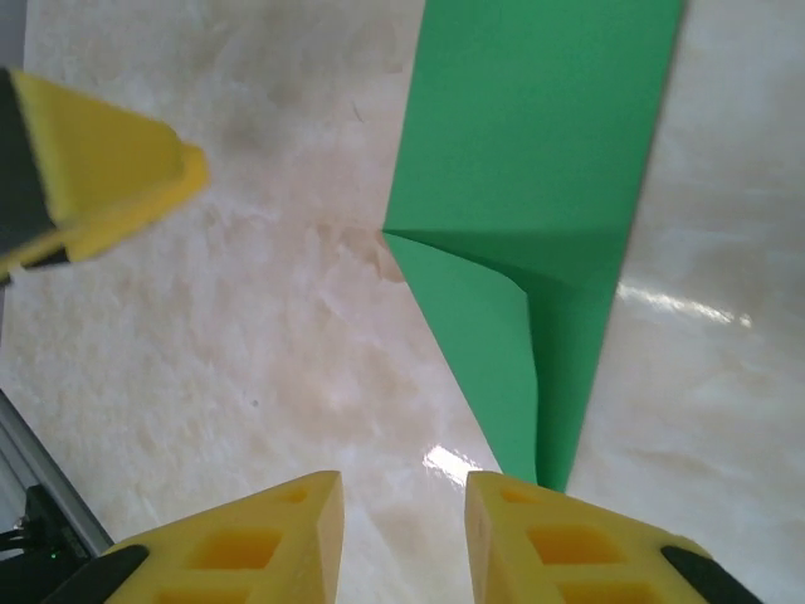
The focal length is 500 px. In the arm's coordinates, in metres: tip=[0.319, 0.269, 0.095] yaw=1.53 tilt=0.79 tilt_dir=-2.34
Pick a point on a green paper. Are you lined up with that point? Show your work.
Green paper: at (535, 97)
Going straight down, the gripper lands at: (561, 423)
Error right in the picture ≈ -0.005 m
Error up in the picture ≈ 0.109 m
Picture right, in the arm's axes = (cos(yaw), sin(yaw)) = (cos(1.53), sin(1.53)) = (0.041, 0.999)
Picture up, in the arm's axes = (-sin(yaw), cos(yaw)) = (-0.999, 0.041)
Move = error right × picture right + error up × picture up = -0.005 × (0.041, 0.999) + 0.109 × (-0.999, 0.041) = (-0.109, -0.001) m
New position = tip + move = (0.319, 0.269) + (-0.109, -0.001) = (0.210, 0.268) m
Length of the move = √((-0.109)² + (-0.001)²) = 0.109 m
Lined up (within 0.02 m)? 0.109 ≥ 0.02, so no
